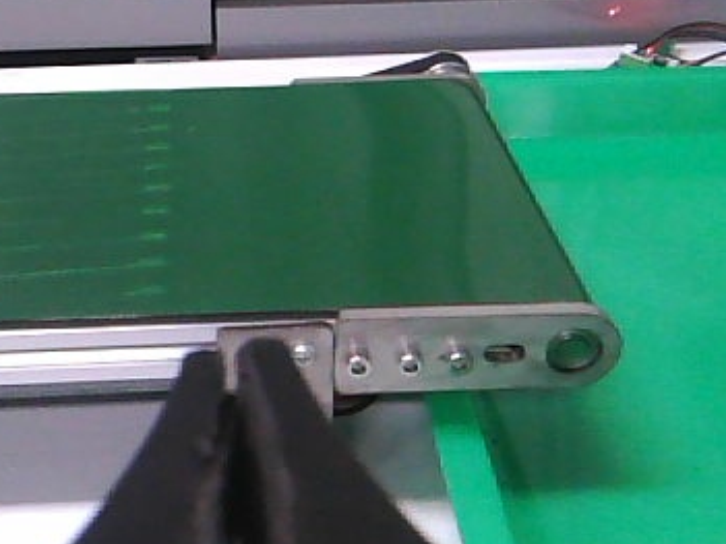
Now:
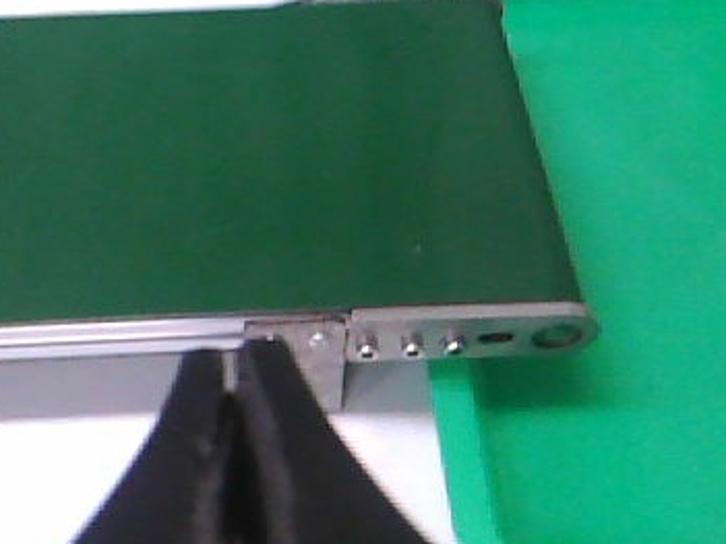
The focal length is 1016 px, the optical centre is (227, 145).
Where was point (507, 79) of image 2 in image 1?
[496, 136]
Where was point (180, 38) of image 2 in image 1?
[158, 108]
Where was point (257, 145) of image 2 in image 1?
[235, 184]
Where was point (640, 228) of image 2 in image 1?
[657, 317]
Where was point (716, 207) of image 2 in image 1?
out of view
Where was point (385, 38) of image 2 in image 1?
[368, 108]
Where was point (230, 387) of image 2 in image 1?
on the gripper
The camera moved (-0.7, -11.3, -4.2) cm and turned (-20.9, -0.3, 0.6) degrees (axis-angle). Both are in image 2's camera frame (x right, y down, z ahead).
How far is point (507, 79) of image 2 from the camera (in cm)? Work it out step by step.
In image 1: (496, 136)
Lens distortion: small
Corrected for the turn = (496, 136) rotated by (20.9, 0.3, -0.6) degrees = (520, -257)
Disparity in y = -257 - 79 = -336 px
Pixels from centre = -257 - 145 = -402 px
Depth = (focal length · move down - pixels from centre · move ahead) / disparity = (1016 · (-11.3) - (-402) · (-4.2)) / (-336) = (-11480.8 - 1688.4) / (-336) = -13169.2 / (-336) = 39.2 cm
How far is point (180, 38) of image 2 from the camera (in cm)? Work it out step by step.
In image 1: (158, 108)
Lens distortion: small
Corrected for the turn = (158, 108) rotated by (20.9, 0.3, -0.6) degrees = (155, -285)
Disparity in y = -285 - 38 = -323 px
Pixels from centre = -285 - 145 = -430 px
Depth = (focal length · move down - pixels from centre · move ahead) / disparity = (1016 · (-11.3) - (-430) · (-4.2)) / (-323) = (-11480.8 - 1806) / (-323) = -13286.8 / (-323) = 41.1 cm
